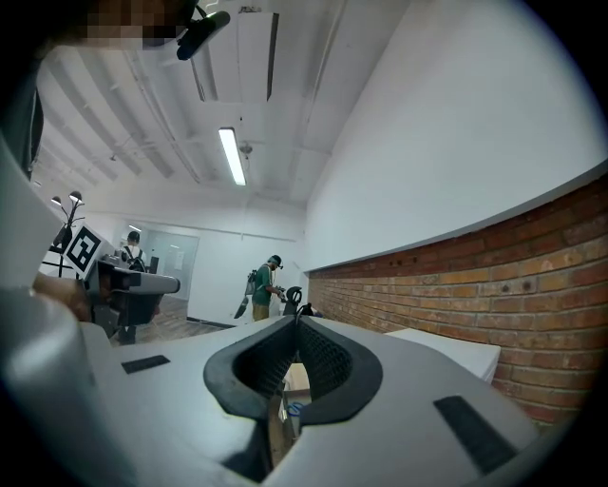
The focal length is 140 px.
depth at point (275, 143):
2.01 m
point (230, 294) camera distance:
2.97 m
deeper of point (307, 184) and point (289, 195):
point (289, 195)
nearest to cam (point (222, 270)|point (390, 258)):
point (390, 258)
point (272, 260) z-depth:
2.43 m
